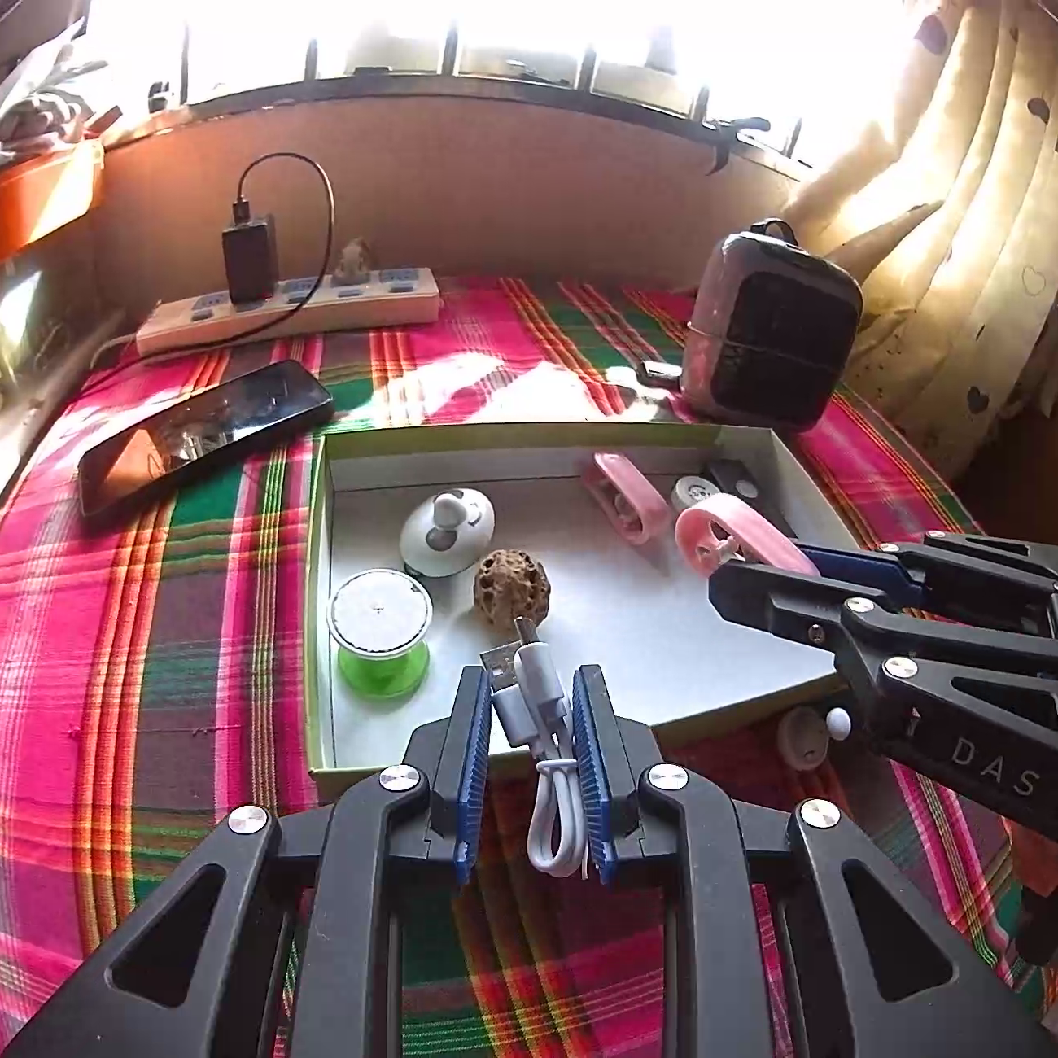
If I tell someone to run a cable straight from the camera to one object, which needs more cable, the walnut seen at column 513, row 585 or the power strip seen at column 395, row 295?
the power strip
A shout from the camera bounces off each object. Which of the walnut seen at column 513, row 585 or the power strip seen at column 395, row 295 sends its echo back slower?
the power strip
